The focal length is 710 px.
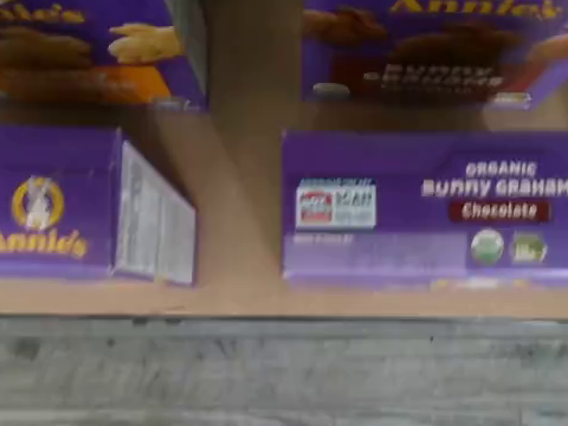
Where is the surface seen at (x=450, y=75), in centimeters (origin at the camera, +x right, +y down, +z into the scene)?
(8.5, -7.1, 37.3)

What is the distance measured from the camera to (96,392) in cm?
48.1

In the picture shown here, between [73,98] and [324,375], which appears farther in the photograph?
[324,375]

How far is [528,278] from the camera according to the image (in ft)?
0.749

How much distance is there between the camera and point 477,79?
37.8 centimetres

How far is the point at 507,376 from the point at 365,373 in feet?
0.312

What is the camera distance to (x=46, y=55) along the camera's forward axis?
34.3 cm

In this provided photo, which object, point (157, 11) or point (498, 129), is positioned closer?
point (157, 11)

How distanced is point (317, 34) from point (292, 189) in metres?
0.127

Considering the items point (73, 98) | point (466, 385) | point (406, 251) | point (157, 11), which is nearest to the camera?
point (406, 251)

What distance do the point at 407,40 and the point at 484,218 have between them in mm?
134

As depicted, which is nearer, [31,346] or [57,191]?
[57,191]

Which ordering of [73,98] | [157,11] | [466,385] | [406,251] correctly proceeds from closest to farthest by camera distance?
1. [406,251]
2. [157,11]
3. [73,98]
4. [466,385]

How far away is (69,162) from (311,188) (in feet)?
0.253

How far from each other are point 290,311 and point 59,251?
216 millimetres

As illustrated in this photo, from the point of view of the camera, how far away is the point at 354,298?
0.420 metres

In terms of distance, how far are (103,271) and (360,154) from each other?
8.9cm

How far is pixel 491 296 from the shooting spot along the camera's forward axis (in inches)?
16.38

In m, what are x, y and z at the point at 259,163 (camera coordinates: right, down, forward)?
(-0.015, -0.030, 0.430)

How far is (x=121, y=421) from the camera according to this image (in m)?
0.478

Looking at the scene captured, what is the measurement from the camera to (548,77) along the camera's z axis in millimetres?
374

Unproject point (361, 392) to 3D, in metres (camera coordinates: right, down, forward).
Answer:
(0.053, 0.122, 0.479)

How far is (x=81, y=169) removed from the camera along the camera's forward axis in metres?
0.226
